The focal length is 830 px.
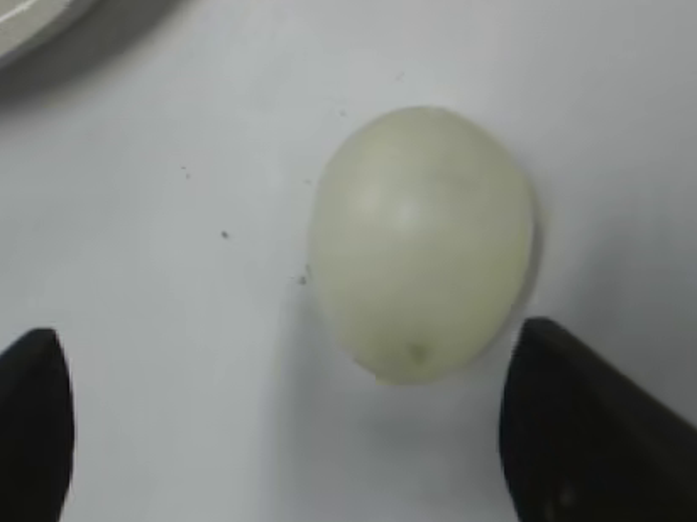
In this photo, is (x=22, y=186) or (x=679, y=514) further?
(x=22, y=186)

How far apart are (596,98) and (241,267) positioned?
0.285 feet

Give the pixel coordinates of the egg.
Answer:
(425, 242)

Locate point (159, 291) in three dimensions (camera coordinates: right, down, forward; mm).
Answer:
(-45, 7, 198)

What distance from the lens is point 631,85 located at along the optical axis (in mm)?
176

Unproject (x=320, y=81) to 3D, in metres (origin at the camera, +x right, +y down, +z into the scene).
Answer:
(-0.006, -0.041, 0.186)

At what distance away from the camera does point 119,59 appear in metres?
0.19

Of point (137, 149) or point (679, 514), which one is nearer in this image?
point (679, 514)

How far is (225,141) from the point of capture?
192 mm

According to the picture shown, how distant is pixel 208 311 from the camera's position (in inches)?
7.77

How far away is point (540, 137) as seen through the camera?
7.09 inches

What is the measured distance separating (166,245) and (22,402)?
0.10 m

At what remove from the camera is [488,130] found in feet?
0.60

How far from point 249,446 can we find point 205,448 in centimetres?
1.1

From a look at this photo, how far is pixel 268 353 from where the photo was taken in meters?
0.20

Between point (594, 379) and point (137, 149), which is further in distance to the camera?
point (137, 149)

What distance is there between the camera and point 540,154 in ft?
0.59
